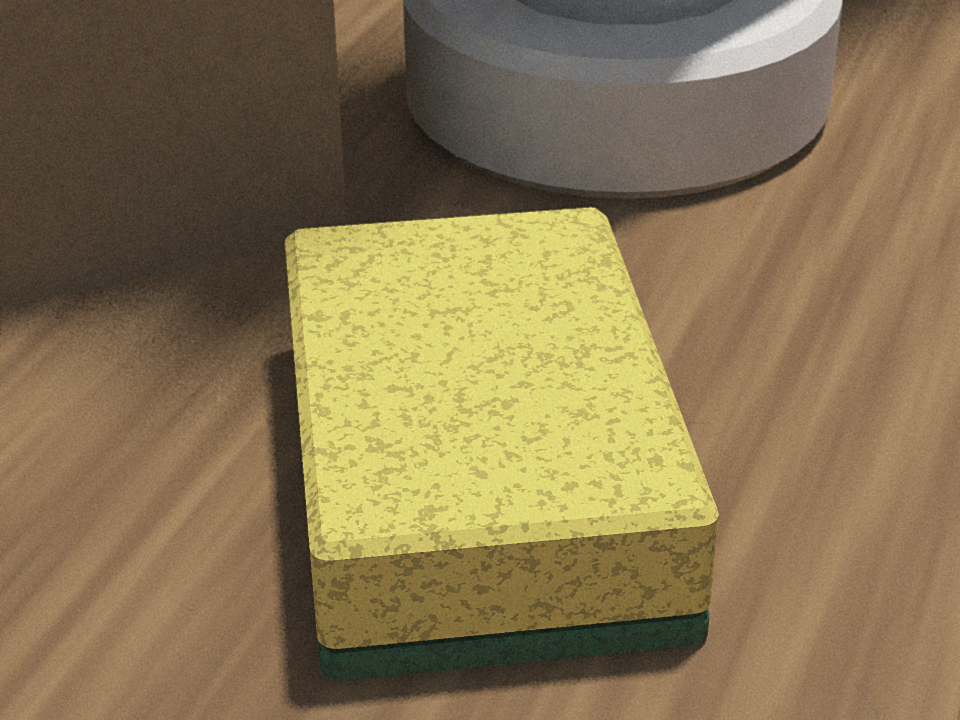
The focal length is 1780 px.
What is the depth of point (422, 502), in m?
0.276
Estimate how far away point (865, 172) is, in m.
0.420
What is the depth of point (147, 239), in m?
0.379
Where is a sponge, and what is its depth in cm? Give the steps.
Position in the image: (490, 448)
Edge pixels: (302, 456), (684, 424)
Apparent size = √((684 − 302)² + (456 − 424)²) = 383 px
True size ≈ 6.3 cm
Depth = focal length × true size ÷ apparent size = 1780 × 6.3 ÷ 383 = 29.3 cm
